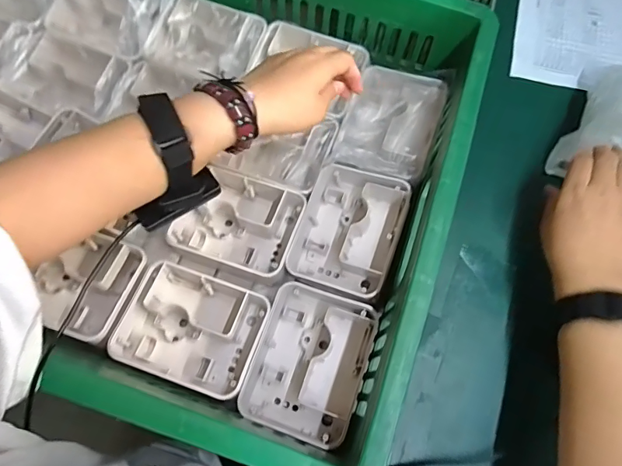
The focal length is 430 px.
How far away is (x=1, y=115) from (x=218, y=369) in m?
0.373

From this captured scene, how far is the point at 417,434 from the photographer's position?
375 millimetres

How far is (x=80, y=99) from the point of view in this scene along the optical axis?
1.678ft

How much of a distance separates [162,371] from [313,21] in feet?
1.382

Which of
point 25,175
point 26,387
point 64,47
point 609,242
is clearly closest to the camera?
point 25,175

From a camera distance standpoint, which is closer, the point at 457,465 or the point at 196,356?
the point at 457,465

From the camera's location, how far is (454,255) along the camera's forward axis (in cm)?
43.0

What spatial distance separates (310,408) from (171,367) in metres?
0.137

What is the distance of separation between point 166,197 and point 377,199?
0.769 feet

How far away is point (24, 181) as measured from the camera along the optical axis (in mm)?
266

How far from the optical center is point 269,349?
430mm

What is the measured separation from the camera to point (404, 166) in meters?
0.457

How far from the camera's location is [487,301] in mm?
411

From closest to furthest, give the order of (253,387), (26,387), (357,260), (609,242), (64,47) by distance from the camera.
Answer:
(26,387)
(609,242)
(253,387)
(357,260)
(64,47)

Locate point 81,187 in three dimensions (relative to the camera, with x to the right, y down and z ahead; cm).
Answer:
(-14.8, -2.9, 27.8)

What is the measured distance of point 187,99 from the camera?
1.063ft

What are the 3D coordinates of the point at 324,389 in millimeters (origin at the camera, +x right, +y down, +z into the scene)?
(13, 149, 411)

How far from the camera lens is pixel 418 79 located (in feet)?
1.604

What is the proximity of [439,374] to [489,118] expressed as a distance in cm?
27.2

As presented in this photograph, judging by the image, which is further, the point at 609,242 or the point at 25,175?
the point at 609,242

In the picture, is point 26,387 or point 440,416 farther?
point 440,416

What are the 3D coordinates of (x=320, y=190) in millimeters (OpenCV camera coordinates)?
(11, -46, 471)

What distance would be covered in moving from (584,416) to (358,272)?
0.742 ft
